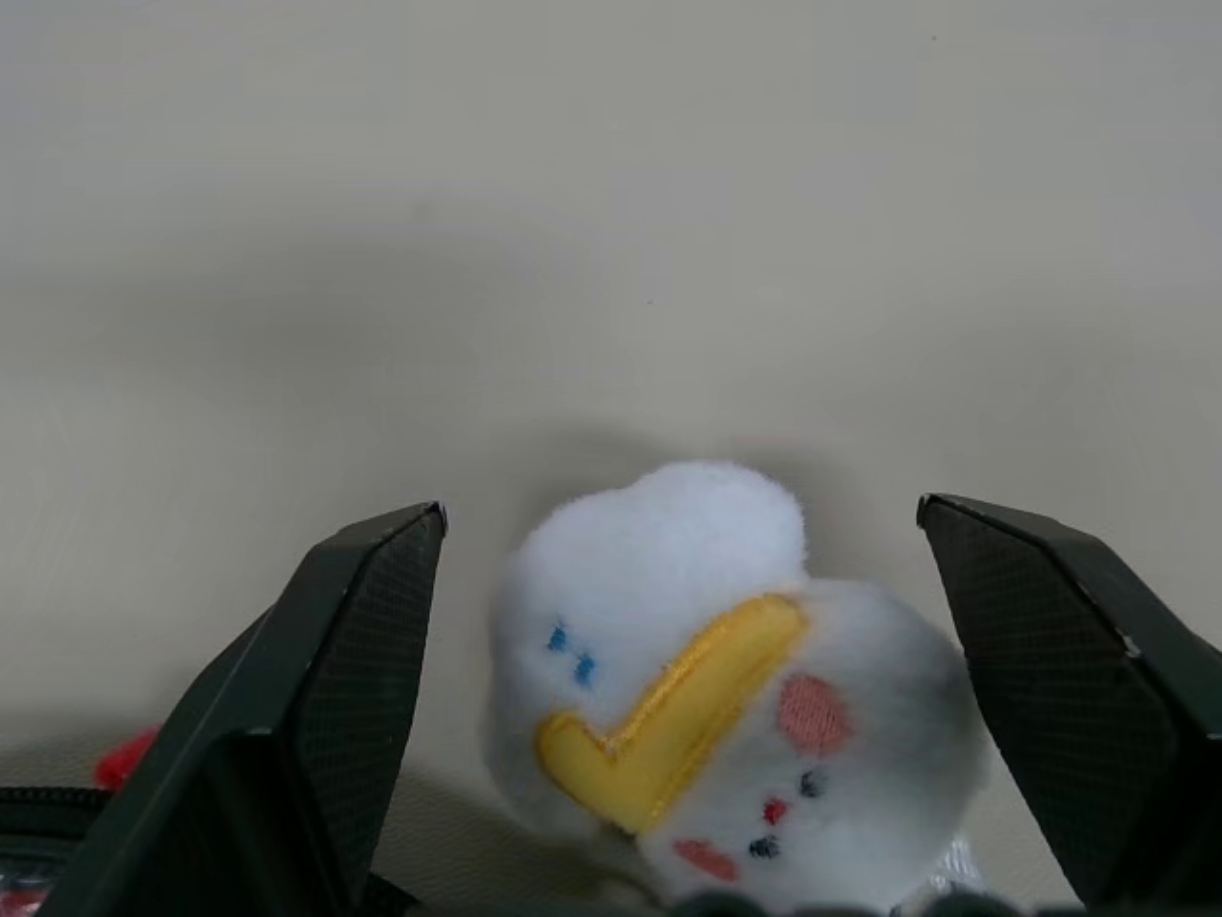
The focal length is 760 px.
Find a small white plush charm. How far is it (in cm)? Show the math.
Pixel: (716, 717)
Opposite edges: (504, 571), (959, 823)
Apparent size = sqrt((959 - 504)**2 + (823 - 571)**2) = 520 px
True size ~ 6.3 cm
Depth = focal length * true size / apparent size = 760 * 6.3 / 520 = 9.2 cm
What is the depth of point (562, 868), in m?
0.11
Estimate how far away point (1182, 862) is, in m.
0.06
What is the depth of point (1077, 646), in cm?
7.0
